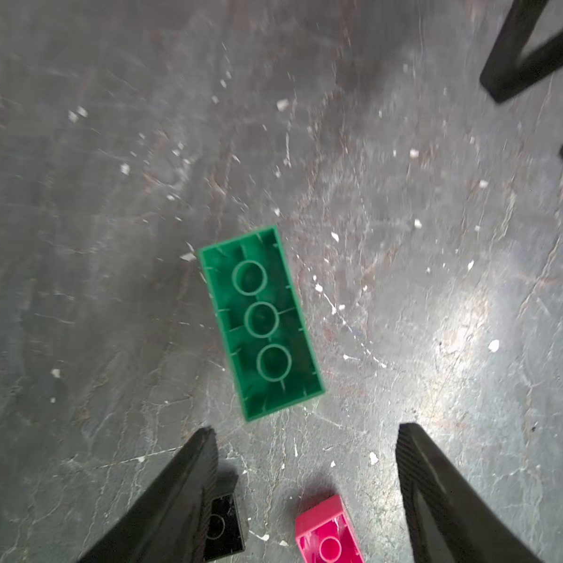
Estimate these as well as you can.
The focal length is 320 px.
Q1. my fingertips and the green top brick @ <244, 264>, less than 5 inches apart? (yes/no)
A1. Yes

